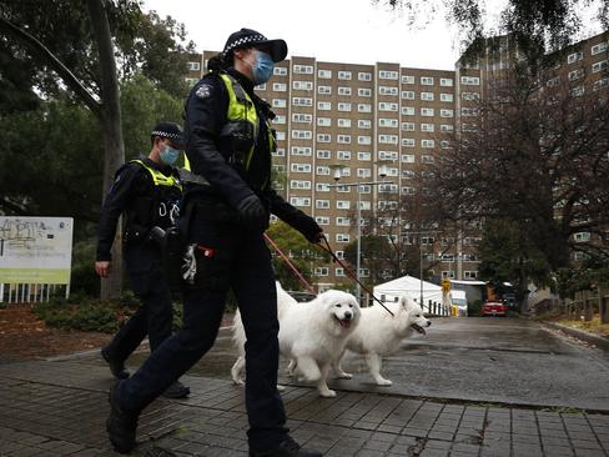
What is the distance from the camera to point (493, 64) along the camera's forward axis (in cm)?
643

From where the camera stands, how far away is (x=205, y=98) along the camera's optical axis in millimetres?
2729

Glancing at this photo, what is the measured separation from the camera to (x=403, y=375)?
5.51m

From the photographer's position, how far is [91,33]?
1289 centimetres

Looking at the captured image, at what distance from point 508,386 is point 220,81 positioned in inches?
155

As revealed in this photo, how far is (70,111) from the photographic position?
63.5 feet

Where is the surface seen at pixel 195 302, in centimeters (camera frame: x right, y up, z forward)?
(-56, -38, 268)

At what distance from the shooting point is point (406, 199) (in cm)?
2863

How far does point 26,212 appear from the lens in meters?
21.8

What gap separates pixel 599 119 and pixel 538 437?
24176mm

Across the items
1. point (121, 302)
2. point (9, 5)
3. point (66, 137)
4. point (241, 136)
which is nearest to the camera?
point (241, 136)

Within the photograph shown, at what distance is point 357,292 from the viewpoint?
3468 cm

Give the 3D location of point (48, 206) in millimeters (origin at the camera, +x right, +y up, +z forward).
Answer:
(-10309, 878, 21261)

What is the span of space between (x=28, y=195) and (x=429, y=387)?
66.1ft

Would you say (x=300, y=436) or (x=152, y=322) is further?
(x=152, y=322)

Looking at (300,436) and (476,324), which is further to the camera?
(476,324)

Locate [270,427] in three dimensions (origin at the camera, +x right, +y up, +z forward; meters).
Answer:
(-0.17, -0.98, 2.58)

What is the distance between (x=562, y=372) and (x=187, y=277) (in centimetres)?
498

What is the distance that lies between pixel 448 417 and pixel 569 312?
59.2 feet

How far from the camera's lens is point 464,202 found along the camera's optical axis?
2544cm

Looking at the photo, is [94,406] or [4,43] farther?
[4,43]

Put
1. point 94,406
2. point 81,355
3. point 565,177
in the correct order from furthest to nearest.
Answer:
1. point 565,177
2. point 81,355
3. point 94,406

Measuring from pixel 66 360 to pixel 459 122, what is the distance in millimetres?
29993
